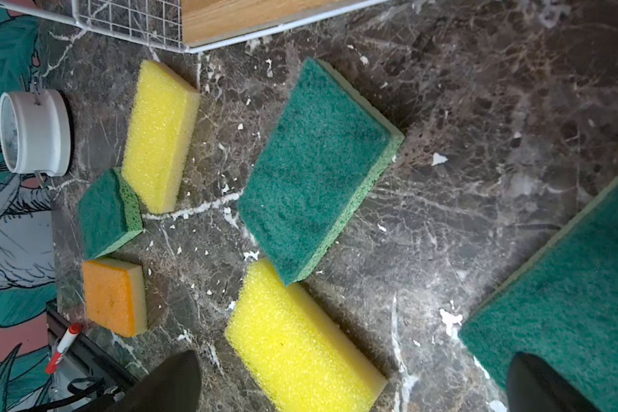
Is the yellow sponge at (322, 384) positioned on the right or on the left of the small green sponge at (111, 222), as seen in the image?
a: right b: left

a

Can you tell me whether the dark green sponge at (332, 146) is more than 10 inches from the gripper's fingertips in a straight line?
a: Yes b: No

b

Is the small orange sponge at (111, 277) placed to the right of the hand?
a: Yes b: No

b

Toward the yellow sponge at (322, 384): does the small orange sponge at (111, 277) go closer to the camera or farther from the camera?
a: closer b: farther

a

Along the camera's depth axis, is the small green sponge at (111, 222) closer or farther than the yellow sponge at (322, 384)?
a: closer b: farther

b

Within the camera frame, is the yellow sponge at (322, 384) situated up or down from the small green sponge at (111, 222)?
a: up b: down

b

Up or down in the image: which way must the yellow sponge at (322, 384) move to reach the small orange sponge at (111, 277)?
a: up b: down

a

